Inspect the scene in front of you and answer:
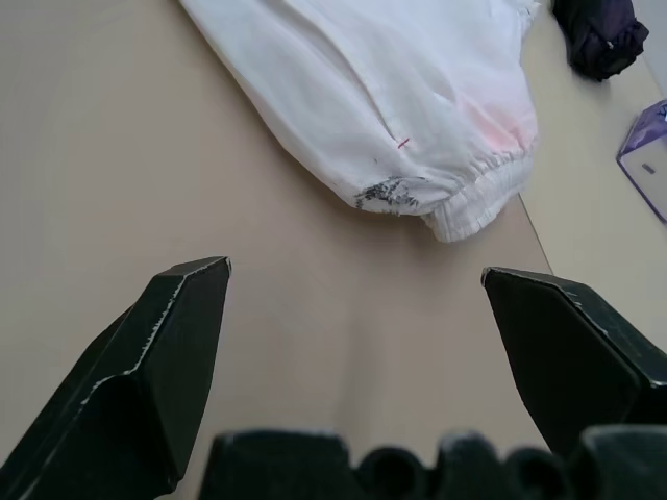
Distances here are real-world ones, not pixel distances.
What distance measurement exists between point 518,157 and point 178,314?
23.7cm

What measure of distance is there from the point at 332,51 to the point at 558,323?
6.99 inches

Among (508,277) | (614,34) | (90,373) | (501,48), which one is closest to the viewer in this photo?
(90,373)

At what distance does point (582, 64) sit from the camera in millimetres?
447

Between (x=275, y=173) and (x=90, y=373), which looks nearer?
(x=90, y=373)

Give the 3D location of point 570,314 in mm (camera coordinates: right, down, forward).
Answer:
(40, 11, 68)

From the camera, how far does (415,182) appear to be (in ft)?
0.652

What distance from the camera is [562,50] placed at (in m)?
0.454

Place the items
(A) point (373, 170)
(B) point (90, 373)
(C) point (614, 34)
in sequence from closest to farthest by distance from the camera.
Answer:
(B) point (90, 373) < (A) point (373, 170) < (C) point (614, 34)

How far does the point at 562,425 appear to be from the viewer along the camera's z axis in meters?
0.072

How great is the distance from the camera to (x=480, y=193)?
220 mm

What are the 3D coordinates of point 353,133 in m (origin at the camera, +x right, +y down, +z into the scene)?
(0.011, -0.055, 0.199)

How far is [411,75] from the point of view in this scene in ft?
0.703

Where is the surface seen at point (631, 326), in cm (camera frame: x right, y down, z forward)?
(4.7, 1.2, 6.4)

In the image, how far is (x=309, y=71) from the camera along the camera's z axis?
0.680ft

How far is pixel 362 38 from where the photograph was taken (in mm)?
211

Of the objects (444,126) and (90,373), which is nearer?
(90,373)

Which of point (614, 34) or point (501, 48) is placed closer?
point (501, 48)

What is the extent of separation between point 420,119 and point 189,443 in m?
0.185

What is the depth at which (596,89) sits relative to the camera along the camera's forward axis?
46.6 centimetres

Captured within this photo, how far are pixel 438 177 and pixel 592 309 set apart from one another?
0.144 m

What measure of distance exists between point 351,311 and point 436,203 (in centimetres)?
6.8

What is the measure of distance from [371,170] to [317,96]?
0.047 m
